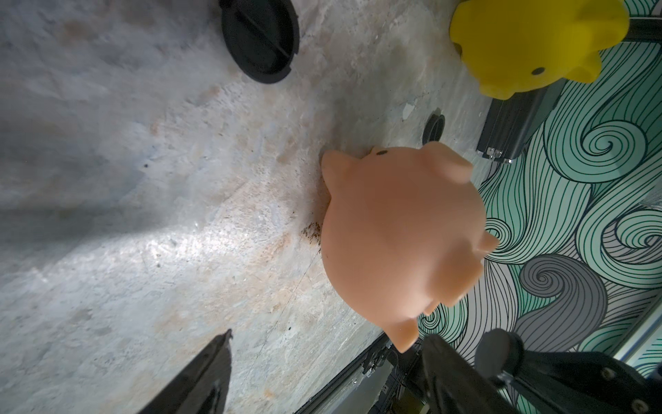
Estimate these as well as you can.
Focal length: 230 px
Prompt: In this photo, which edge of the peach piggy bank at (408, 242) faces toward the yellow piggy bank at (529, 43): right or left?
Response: Right

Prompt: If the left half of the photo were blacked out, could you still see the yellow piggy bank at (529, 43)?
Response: Yes

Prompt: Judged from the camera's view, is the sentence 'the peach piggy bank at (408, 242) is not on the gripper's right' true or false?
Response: False

